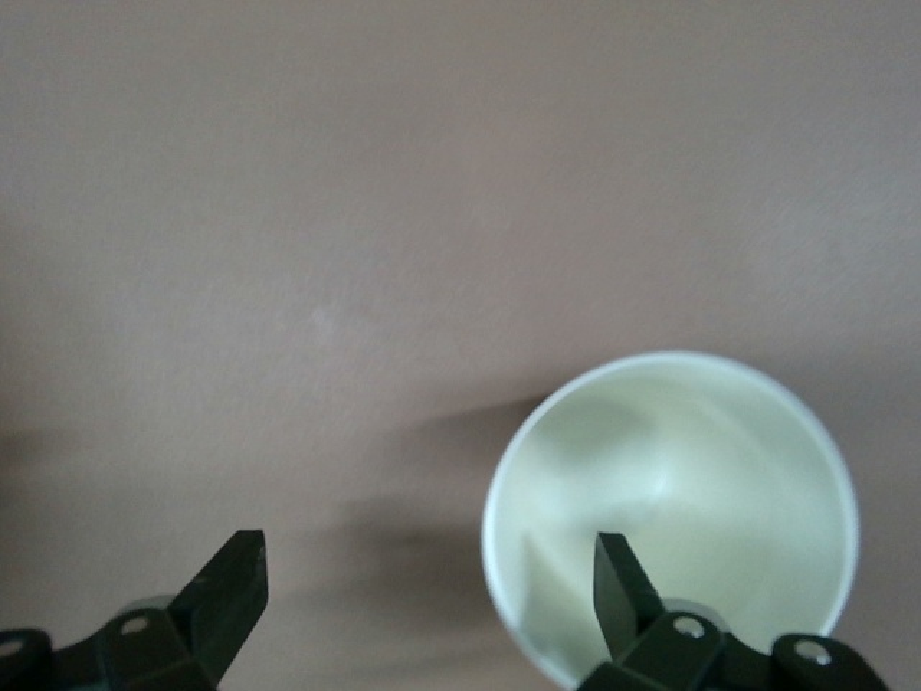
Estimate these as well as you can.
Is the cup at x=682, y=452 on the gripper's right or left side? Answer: right
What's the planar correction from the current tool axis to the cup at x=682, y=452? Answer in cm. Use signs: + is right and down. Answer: (8.5, -2.5)
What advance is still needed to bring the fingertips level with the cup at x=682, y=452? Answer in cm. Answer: 2.8
